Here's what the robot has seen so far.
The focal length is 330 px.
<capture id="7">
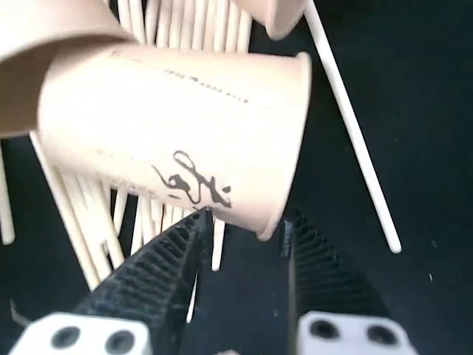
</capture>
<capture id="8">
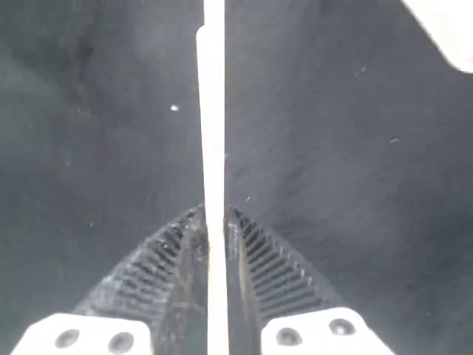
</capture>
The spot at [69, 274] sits 17.3 cm from the camera.
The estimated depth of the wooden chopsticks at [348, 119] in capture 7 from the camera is 16.4 cm.
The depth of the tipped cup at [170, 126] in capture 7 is 12.2 cm.
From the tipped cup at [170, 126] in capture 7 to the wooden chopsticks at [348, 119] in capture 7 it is 9.0 cm.
